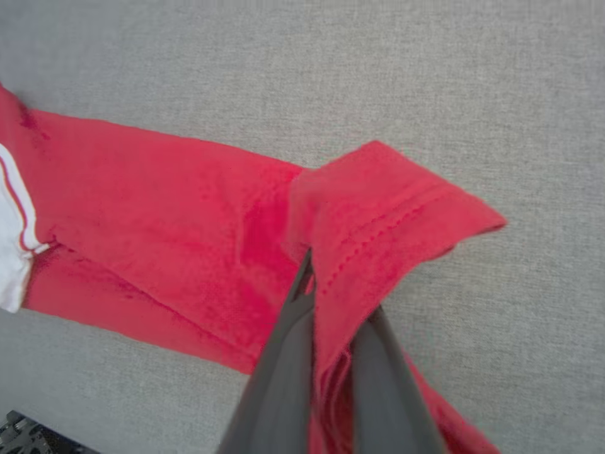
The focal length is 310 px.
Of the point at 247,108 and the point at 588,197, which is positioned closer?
the point at 588,197

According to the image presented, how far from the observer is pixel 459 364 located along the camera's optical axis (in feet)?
0.50

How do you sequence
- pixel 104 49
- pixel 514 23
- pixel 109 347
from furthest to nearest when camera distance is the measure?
pixel 104 49
pixel 109 347
pixel 514 23

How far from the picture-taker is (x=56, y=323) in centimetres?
23.5

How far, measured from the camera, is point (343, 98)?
0.19m

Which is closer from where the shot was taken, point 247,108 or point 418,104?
point 418,104

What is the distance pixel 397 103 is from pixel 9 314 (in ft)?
1.09

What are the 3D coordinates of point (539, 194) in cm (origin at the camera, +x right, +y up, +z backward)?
(12.1, 1.7, -15.1)

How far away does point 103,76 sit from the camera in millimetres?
250

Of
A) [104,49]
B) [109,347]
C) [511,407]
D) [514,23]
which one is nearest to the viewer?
[511,407]

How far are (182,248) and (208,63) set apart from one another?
13.2 centimetres

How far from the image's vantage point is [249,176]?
0.614ft

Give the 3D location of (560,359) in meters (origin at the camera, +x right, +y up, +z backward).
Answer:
(0.123, -0.063, -0.139)

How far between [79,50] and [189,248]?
0.710ft

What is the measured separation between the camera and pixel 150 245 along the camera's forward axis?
0.20 meters

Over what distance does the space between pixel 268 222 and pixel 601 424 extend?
191 mm

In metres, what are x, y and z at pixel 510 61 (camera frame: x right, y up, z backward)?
(0.117, 0.093, -0.165)

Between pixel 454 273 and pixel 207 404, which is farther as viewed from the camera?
pixel 207 404

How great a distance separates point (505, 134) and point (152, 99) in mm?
233

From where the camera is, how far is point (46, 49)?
0.28 m

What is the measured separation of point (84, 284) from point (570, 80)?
0.32 m

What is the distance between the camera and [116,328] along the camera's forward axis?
0.21 meters

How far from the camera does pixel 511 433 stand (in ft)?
0.47
